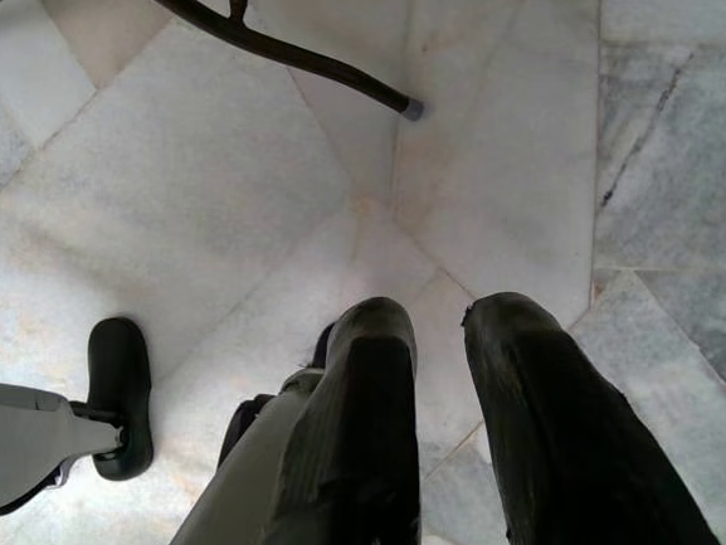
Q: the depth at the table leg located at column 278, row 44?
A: 523 mm
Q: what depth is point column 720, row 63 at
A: 626 mm
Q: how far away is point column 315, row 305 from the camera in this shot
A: 633 mm
